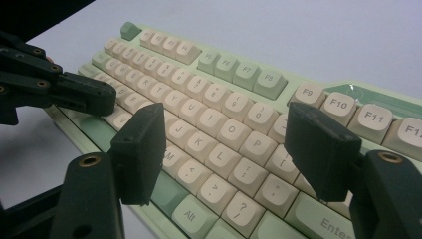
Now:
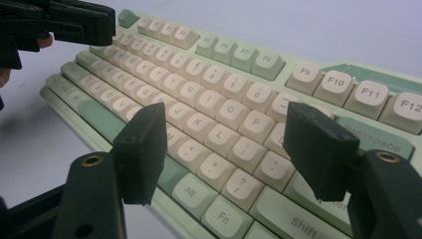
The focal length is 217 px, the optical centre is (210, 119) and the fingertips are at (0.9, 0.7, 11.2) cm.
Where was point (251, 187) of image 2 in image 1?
[251, 213]
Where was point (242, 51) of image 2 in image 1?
[244, 68]
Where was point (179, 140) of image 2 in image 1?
[180, 161]
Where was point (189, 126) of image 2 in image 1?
[190, 146]
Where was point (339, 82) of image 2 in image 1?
[342, 104]
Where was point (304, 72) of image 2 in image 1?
[306, 92]
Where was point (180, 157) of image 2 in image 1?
[180, 179]
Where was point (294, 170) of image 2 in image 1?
[295, 195]
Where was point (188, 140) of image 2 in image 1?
[189, 161]
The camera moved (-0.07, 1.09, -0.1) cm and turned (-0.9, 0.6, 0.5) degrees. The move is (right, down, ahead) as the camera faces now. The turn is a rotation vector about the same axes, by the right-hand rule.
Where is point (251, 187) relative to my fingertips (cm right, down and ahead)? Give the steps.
Match in image 1: (251, 213)
Lens distortion: small
With the camera's turn undone = (251, 213) rotated by (0.9, -0.6, -0.5) degrees = (249, 208)
Shift in y = 208 - 187 = 21 px
Pixels from centre = 208 - 119 = 89 px
Depth = (focal length · move down - pixels from centre · move ahead) / shift = (217 · 1.09 - 89 · (-0.1)) / 21 = (236.53 - (-8.9)) / 21 = 245.43 / 21 = 11.7 cm
Right of the camera = (x - centre x) · depth / focal length = (251 - 210) · 11.7 / 217 = 2.2 cm
Down from the camera = (y - centre y) · depth / focal length = (187 - 119) · 11.7 / 217 = 3.7 cm
From the fingertips = (right, down, depth) - fingertips = (2.2, 3.7, 11.7) - (0.9, 0.7, 11.2) = (1.3, 3.0, 0.5) cm
Between the fingers? no
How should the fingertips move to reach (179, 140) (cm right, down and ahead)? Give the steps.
Match in image 1: (180, 161)
Lens distortion: small
With the camera's turn undone = (180, 161) rotated by (0.9, -0.6, -0.5) degrees = (178, 158)
Shift in y = 158 - 140 = 18 px
Pixels from centre = 158 - 119 = 39 px
Depth = (focal length · move down - pixels from centre · move ahead) / shift = (217 · 1.09 - 39 · (-0.1)) / 18 = (236.53 - (-3.9)) / 18 = 240.43 / 18 = 13.4 cm
Right of the camera = (x - centre x) · depth / focal length = (179 - 210) · 13.4 / 217 = -1.9 cm
Down from the camera = (y - centre y) · depth / focal length = (140 - 119) · 13.4 / 217 = 1.3 cm
From the fingertips = (right, down, depth) - fingertips = (-1.9, 1.3, 13.4) - (0.9, 0.7, 11.2) = (-2.8, 0.6, 2.2) cm
Between the fingers? no
